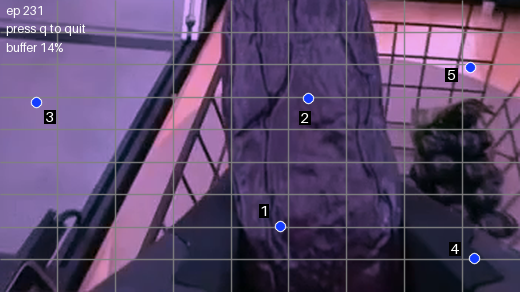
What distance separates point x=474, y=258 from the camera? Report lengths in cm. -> 7cm.
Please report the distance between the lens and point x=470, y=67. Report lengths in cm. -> 46cm.
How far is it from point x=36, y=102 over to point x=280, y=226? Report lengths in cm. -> 193cm.
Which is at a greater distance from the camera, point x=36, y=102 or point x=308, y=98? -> Point x=36, y=102.
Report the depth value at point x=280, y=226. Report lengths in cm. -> 8cm.
